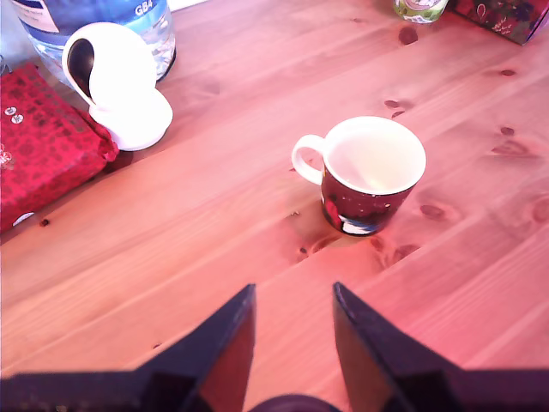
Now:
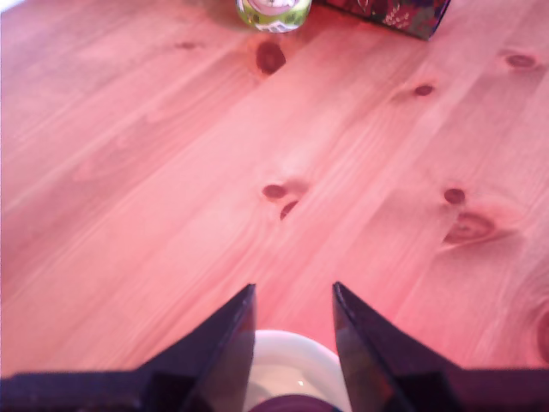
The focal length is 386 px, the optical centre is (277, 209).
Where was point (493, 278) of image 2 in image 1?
[516, 175]
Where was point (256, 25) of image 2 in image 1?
[404, 16]
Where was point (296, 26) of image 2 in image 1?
[430, 20]
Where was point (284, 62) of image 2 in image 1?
[416, 40]
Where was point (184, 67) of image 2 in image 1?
[352, 31]
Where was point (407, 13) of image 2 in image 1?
[510, 24]
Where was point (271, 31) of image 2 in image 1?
[412, 21]
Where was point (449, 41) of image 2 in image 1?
[538, 49]
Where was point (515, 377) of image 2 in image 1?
on the gripper
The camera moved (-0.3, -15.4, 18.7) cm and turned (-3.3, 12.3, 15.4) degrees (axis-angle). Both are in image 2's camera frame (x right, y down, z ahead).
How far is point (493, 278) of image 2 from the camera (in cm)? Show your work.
In image 1: (516, 175)
Lens distortion: small
With the camera's turn undone = (516, 175) rotated by (3.3, -12.3, -15.4) degrees = (398, 110)
Parallax in y = 110 - 278 = -168 px
Pixels from centre = 110 - 209 = -99 px
Depth = (focal length * move down - pixels from centre * move ahead) / parallax = (386 * (-15.4) - (-99) * 18.7) / (-168) = (-5944.4 - (-1851.3)) / (-168) = -4093.1 / (-168) = 24.4 cm
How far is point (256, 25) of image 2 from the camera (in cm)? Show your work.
In image 1: (404, 16)
Lens distortion: small
With the camera's turn undone = (404, 16) rotated by (3.3, -12.3, -15.4) degrees = (263, -22)
Parallax in y = -22 - 25 = -47 px
Pixels from centre = -22 - 209 = -231 px
Depth = (focal length * move down - pixels from centre * move ahead) / parallax = (386 * (-15.4) - (-231) * 18.7) / (-47) = (-5944.4 - (-4319.7)) / (-47) = -1624.7 / (-47) = 34.6 cm
